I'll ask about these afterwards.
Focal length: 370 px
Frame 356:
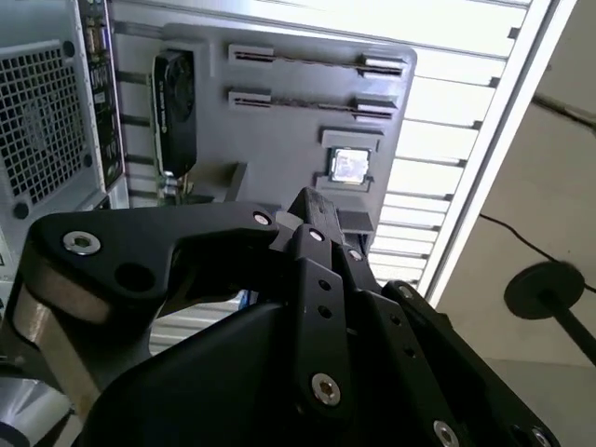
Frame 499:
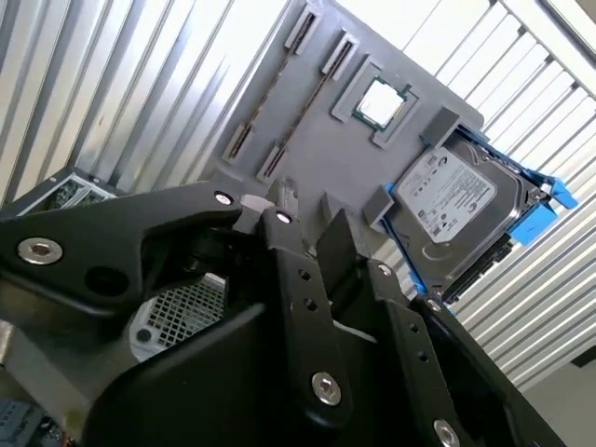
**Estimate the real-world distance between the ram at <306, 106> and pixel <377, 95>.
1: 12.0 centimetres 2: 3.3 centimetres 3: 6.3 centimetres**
3

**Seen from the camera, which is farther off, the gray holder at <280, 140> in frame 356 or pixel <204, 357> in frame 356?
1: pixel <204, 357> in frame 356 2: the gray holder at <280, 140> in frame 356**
2

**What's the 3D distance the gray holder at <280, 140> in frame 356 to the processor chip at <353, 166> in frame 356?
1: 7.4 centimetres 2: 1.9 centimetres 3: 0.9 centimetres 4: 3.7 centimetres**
1

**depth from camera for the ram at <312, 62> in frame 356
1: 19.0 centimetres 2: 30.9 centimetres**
2

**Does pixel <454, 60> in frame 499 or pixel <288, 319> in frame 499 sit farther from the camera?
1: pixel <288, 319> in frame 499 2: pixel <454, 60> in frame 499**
2

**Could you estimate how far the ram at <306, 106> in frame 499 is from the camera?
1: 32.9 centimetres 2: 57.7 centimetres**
1

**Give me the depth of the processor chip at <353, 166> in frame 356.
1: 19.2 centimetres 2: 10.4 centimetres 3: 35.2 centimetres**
3

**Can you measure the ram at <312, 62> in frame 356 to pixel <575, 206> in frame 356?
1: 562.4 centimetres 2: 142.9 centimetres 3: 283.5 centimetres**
2

